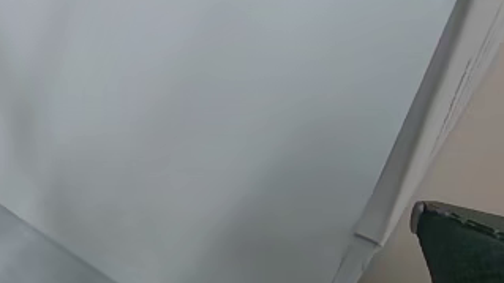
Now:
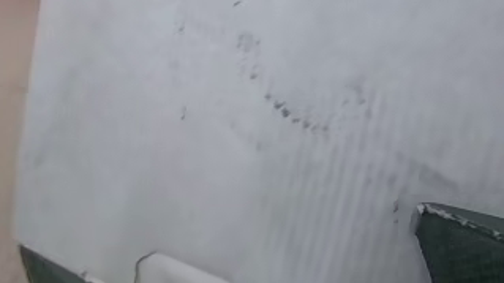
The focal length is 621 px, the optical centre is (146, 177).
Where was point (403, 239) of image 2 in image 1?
moved
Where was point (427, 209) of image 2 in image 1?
on the gripper
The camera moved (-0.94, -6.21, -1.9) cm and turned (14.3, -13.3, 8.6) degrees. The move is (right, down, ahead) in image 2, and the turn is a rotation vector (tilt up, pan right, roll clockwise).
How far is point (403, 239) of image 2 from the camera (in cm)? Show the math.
In image 1: it moved, so can't triangulate
Depth by eye ≈ 10.1 cm
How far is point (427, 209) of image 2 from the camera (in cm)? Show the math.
In image 1: it moves with the camera, so can't triangulate
Depth by eye ≈ 9.4 cm
